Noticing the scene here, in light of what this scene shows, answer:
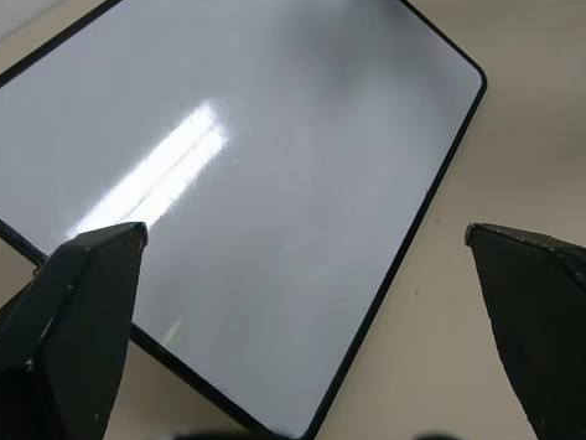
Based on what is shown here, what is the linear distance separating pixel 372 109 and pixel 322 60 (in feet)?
0.13

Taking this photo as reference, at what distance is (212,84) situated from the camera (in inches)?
9.09

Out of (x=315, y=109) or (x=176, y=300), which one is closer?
(x=176, y=300)

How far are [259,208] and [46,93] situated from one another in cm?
10.2

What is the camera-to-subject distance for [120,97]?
8.11 inches

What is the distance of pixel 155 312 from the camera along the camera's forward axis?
0.612 ft

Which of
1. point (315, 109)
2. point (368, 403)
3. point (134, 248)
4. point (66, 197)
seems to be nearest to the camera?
point (134, 248)

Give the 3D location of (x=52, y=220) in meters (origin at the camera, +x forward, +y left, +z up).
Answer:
(0.179, 0.090, 0.000)

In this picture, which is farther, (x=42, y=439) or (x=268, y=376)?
(x=268, y=376)

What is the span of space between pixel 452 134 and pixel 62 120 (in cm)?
22.2

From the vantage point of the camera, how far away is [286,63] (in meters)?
0.26

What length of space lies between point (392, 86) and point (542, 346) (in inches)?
9.26

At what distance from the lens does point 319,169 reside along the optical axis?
24.6 centimetres

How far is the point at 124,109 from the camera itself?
20.5cm

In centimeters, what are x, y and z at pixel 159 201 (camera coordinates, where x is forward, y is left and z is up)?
(20.1, 5.6, 0.8)

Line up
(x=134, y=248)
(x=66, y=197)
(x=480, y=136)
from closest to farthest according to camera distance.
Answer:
(x=134, y=248) → (x=66, y=197) → (x=480, y=136)

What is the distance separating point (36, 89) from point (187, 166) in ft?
0.22

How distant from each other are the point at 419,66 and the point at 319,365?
20.0 cm

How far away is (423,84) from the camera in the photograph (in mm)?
306

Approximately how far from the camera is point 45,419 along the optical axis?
62 mm

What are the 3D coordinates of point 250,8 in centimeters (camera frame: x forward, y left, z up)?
(25.8, 2.3, 11.5)

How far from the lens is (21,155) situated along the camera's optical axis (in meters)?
0.18

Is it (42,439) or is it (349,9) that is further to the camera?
(349,9)
